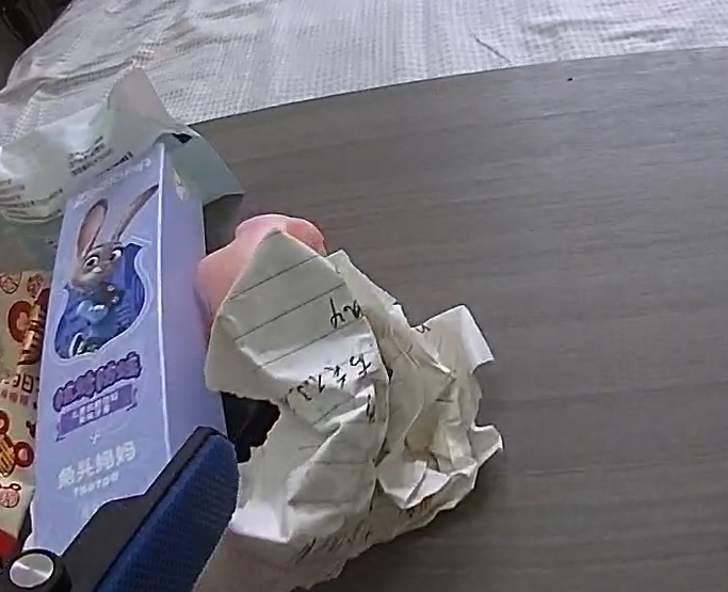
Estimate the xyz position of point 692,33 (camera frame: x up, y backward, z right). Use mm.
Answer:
(179, -378, 217)

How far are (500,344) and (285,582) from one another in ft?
0.296

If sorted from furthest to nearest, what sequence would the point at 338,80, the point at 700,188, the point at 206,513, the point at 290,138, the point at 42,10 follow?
1. the point at 42,10
2. the point at 338,80
3. the point at 290,138
4. the point at 700,188
5. the point at 206,513

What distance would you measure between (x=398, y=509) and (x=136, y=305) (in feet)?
0.277

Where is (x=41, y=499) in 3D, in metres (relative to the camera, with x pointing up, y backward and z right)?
(-0.048, -0.138, -0.079)

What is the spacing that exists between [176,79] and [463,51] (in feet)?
0.888

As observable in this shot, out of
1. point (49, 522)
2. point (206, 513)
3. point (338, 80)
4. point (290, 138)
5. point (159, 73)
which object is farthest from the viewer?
point (159, 73)

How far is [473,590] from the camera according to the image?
0.479 ft

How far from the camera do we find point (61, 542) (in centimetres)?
12.8

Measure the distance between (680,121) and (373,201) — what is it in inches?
4.55

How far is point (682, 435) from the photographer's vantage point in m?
0.148

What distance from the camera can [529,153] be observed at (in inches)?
8.80

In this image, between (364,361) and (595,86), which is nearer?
(364,361)

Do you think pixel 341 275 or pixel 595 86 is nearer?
pixel 341 275

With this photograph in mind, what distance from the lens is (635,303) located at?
17.4cm

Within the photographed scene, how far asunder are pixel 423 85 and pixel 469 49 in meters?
0.195

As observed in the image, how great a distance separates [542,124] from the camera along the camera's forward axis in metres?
0.231

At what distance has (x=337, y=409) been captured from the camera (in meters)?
0.135

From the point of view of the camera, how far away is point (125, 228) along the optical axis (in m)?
0.193

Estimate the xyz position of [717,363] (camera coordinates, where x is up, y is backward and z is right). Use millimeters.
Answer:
(-19, -155, 93)

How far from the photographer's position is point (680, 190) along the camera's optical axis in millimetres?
191

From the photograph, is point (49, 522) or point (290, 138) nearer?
point (49, 522)

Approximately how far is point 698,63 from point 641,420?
0.154 metres
